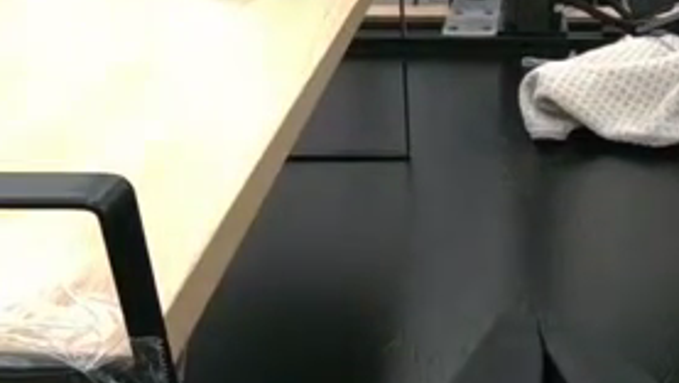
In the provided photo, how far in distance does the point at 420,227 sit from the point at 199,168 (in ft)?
0.844

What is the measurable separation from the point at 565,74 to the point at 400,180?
0.144 metres

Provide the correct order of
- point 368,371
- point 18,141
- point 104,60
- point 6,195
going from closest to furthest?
point 6,195, point 18,141, point 104,60, point 368,371

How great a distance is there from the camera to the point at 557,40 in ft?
2.310

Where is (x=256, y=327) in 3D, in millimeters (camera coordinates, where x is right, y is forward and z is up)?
(-39, 397, -67)

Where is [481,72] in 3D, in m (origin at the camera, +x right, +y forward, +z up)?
(0.124, 0.680, 0.103)

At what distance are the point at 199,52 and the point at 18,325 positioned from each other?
0.175 m

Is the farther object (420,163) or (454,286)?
(420,163)

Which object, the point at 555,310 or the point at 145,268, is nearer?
the point at 145,268

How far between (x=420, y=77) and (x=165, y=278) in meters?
0.527

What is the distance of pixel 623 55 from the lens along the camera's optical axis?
59.1 cm

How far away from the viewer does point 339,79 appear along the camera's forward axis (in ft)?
2.256

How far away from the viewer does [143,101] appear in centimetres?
27.6

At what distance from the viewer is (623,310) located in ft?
1.222

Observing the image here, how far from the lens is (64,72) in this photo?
0.309m

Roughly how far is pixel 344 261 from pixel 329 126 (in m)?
0.184

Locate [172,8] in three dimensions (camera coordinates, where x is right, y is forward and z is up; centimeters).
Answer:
(-7.4, 38.1, 8.3)

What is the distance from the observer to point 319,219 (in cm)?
48.4

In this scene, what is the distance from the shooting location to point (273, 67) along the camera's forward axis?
0.976 feet

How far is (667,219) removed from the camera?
44.2 centimetres

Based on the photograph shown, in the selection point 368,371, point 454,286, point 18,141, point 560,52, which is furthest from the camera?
point 560,52

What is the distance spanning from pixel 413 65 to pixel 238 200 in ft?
1.693

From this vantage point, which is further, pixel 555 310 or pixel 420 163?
pixel 420 163
